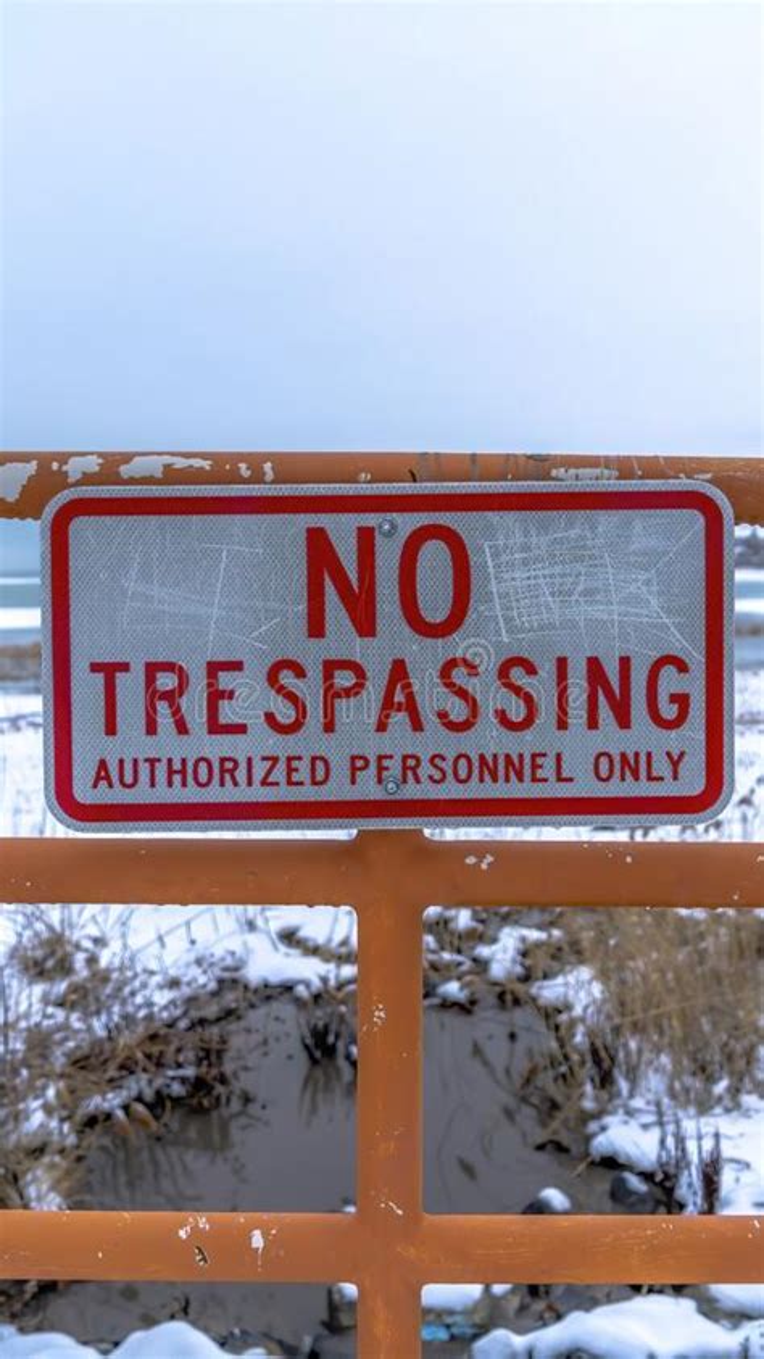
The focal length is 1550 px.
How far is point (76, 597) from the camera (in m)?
1.375
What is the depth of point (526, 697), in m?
1.374
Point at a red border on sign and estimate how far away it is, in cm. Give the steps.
Pixel: (374, 803)
Edges: (55, 663), (722, 653)
Size in pixels = sqrt((722 - 55)**2 + (663 - 653)**2) = 667 px
Physical size ~ 59.0 cm
Depth = focal length * physical size / size in pixels = 1550 * 59.0 / 667 = 137.1 cm
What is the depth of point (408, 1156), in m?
1.388
